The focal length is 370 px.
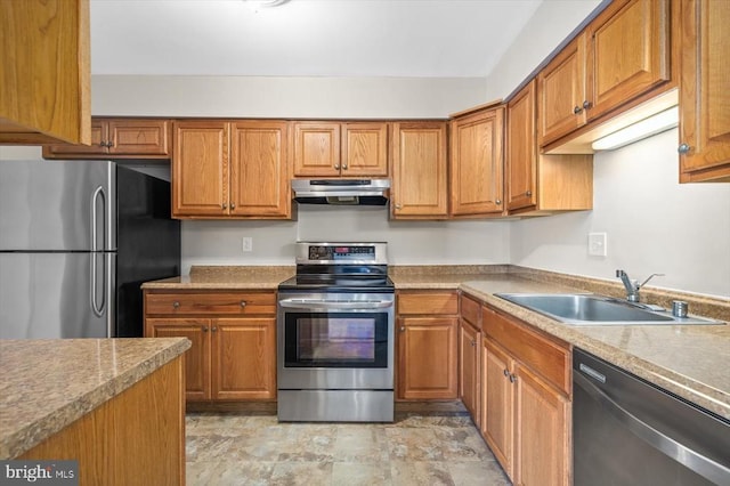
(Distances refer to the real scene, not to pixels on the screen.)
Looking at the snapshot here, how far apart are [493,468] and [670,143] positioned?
1.73 m

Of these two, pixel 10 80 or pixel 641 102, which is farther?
pixel 641 102

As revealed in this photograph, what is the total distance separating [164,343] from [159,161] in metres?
2.39

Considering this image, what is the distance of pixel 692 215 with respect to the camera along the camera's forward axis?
4.57 feet

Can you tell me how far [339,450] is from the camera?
206 cm

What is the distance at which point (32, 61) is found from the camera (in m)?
0.58

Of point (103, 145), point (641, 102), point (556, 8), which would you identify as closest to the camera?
point (641, 102)

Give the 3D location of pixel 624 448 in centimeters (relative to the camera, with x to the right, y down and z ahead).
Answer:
(65, 52, 92)

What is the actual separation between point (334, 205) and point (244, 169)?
736mm

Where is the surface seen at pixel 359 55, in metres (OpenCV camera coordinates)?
(-0.04, -1.28, 2.49)

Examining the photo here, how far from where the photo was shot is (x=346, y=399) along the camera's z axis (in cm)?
235

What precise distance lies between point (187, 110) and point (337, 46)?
122cm

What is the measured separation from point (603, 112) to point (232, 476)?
2.35 metres

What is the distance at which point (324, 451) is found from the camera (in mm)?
2055

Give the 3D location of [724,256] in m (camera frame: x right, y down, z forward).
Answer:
(1.25, 0.05, 1.27)

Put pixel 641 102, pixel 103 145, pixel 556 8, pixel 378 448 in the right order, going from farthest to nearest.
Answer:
pixel 103 145
pixel 378 448
pixel 556 8
pixel 641 102

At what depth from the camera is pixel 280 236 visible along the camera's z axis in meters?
3.01

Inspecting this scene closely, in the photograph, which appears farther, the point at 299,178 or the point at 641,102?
the point at 299,178

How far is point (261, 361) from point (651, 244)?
7.35 ft

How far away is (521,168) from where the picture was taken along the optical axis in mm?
2156

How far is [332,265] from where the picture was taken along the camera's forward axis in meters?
2.82

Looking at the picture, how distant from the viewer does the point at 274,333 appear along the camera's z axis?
241 centimetres

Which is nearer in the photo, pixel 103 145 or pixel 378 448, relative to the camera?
pixel 378 448
